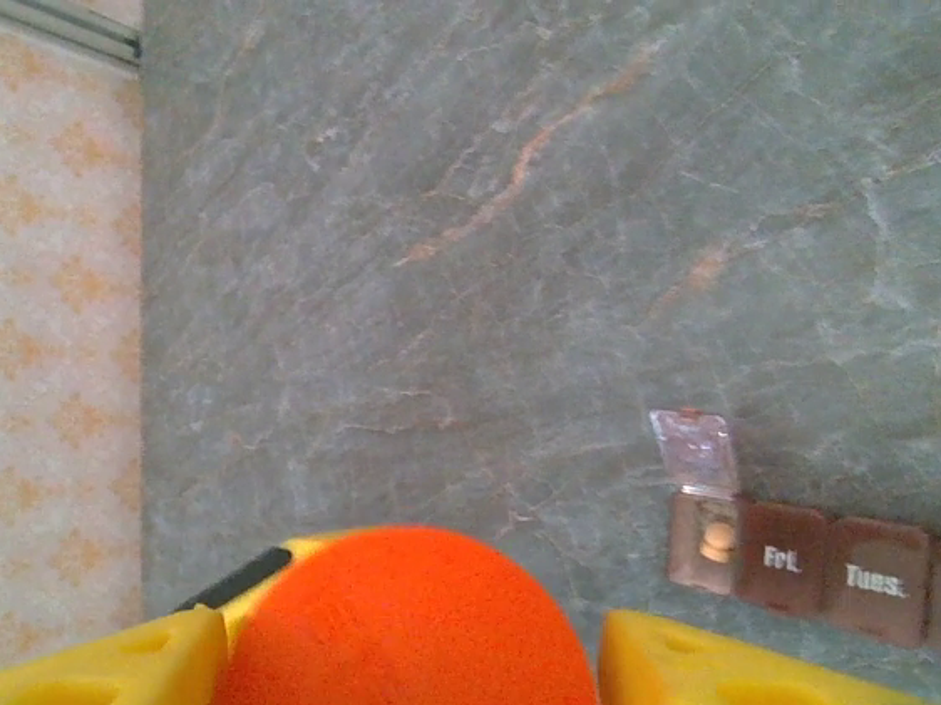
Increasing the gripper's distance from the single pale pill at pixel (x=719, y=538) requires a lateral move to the left.
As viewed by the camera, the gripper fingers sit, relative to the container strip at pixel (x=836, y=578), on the left.
